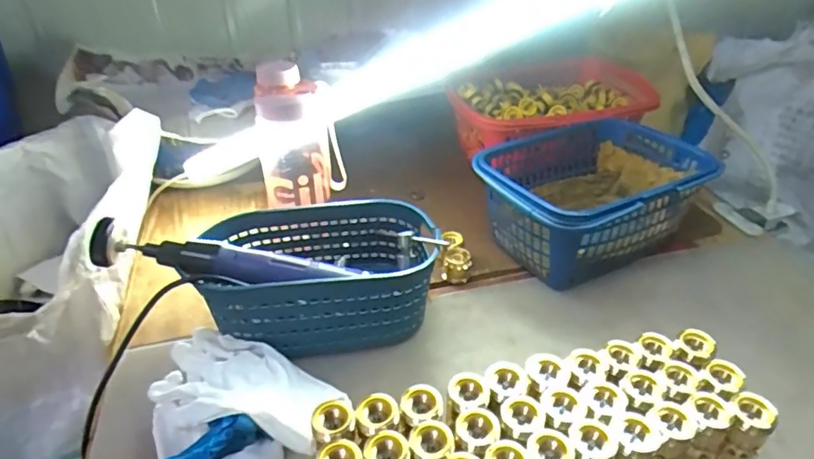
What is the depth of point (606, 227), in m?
0.570
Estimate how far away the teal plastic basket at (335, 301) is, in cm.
54.2
